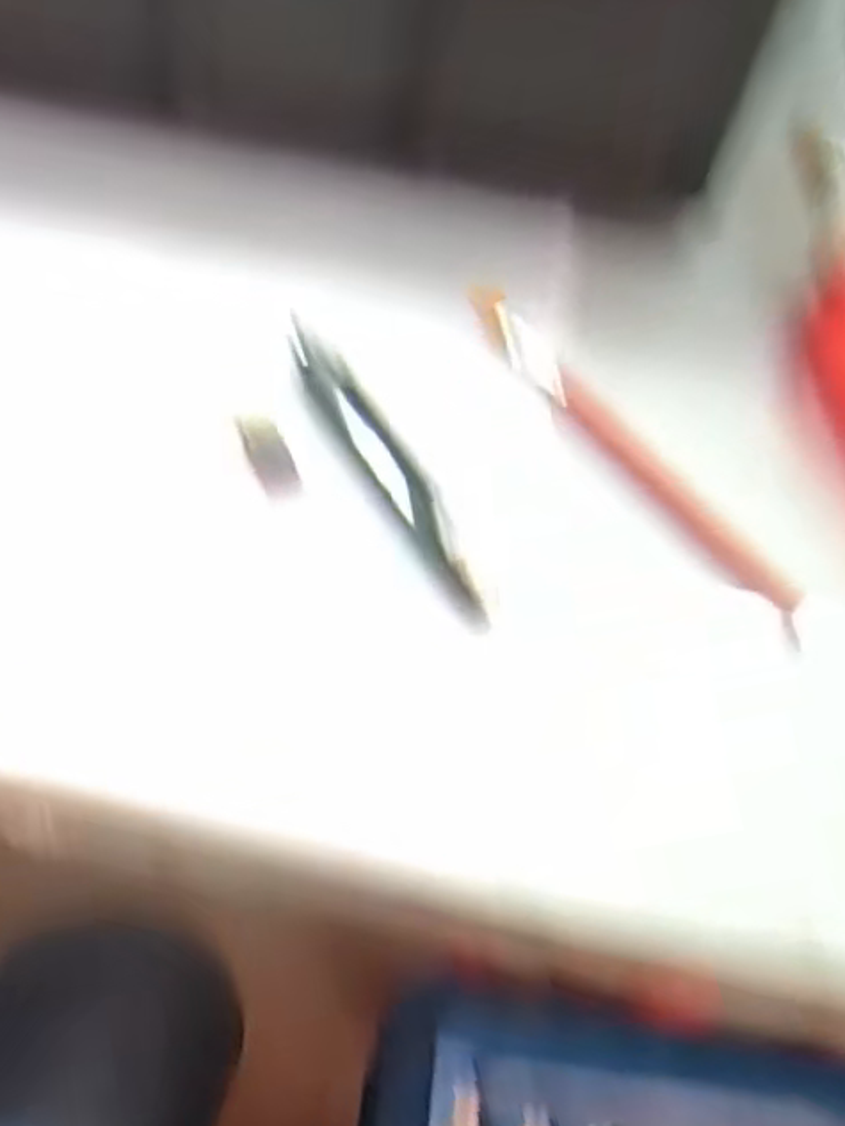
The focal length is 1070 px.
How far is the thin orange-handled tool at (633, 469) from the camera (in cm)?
37.7
